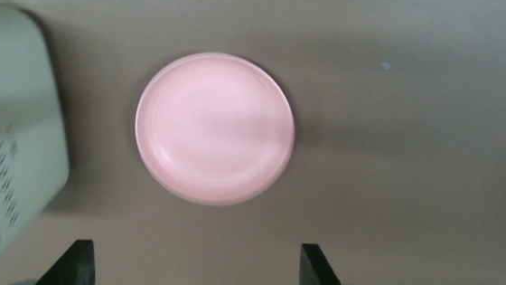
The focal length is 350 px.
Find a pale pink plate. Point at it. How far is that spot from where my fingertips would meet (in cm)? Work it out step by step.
Where the fingertips would meet: pixel (197, 262), depth ≈ 16.4 cm
Pale pink plate: pixel (215, 128), depth ≈ 46.0 cm
Forward = object depth − fingertip depth = 46.0 − 16.4 = 29.6 cm
Right of the fingertips ≈ 0.5 cm
Down from the fingertips ≈ -6.3 cm
Distance = √(forward² + right² + down²) = √(29.6² + 0.5² + (-6.3)²) = 30.3 cm
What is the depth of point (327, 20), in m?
0.407
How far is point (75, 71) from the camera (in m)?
0.446
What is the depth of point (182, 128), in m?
0.462
